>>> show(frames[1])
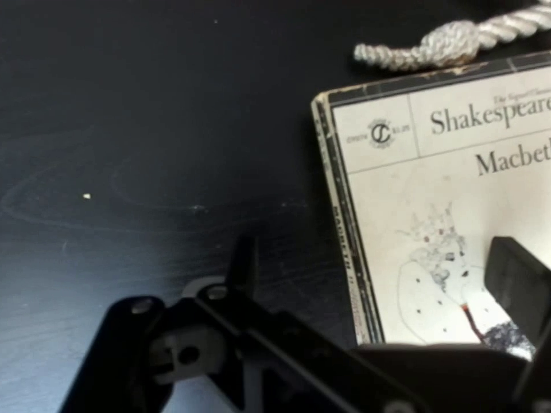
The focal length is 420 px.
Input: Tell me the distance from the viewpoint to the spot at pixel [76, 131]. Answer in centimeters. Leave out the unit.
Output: 16.4
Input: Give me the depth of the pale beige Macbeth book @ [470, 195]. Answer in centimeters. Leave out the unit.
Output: 16.0
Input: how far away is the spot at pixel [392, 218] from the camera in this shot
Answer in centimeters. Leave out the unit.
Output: 15.7
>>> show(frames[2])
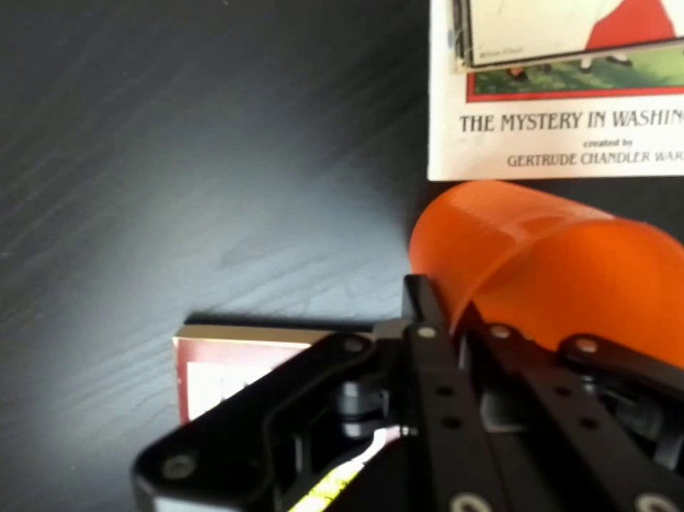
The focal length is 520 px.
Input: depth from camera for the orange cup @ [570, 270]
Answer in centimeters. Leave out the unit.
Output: 21.2
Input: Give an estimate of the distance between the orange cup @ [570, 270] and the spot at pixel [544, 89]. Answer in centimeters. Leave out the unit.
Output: 7.2
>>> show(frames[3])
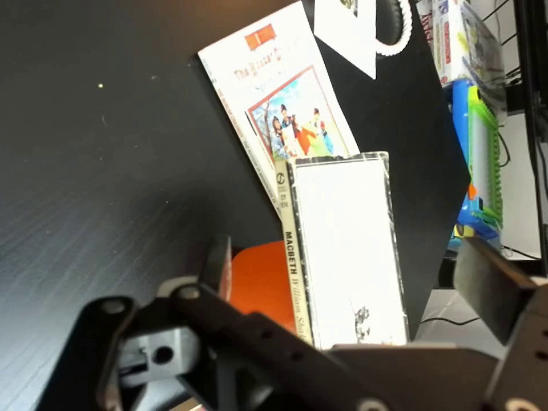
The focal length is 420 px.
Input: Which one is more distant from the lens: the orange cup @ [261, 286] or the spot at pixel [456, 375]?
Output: orange cup @ [261, 286]
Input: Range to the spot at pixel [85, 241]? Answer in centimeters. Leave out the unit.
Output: 24.5
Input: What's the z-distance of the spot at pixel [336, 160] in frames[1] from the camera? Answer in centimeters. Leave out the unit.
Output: 15.5
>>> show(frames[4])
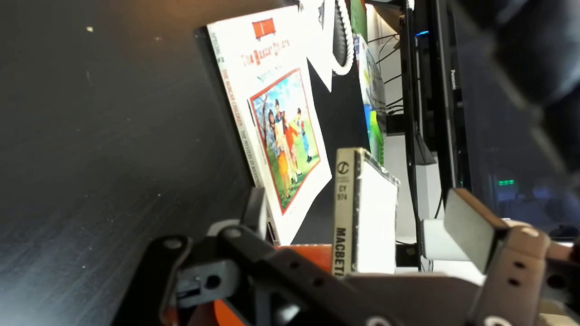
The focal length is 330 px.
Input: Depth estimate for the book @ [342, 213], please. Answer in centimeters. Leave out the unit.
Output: 15.9
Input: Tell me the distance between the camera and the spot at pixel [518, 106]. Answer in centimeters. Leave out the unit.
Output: 115.1
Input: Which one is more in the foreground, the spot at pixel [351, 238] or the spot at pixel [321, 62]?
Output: spot at pixel [351, 238]
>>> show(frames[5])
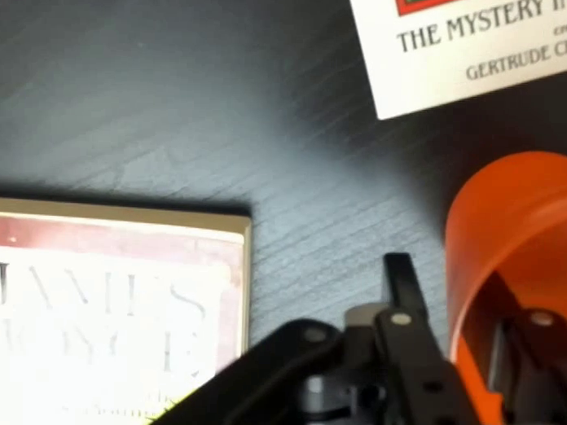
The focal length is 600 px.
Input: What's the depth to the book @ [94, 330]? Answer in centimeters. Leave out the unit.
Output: 22.3
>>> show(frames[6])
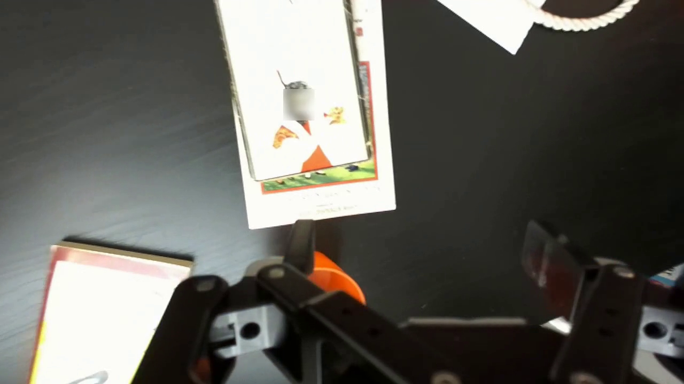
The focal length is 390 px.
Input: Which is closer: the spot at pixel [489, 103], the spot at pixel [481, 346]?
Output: spot at pixel [481, 346]
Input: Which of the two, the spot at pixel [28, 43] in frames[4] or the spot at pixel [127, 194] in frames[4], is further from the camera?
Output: spot at pixel [127, 194] in frames[4]
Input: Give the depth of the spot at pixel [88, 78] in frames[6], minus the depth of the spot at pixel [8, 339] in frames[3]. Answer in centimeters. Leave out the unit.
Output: 10.4
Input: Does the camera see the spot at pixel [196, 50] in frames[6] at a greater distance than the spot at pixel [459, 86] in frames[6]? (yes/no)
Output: no
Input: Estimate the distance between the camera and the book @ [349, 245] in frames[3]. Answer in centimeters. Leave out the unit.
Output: 26.7
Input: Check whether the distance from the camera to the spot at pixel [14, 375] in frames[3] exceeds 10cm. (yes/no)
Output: yes
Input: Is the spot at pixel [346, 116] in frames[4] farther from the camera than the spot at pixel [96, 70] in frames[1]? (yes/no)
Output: yes
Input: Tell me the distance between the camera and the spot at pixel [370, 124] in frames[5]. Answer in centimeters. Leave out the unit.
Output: 20.8
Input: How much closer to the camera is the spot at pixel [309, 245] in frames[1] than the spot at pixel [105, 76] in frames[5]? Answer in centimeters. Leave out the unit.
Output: 3.4
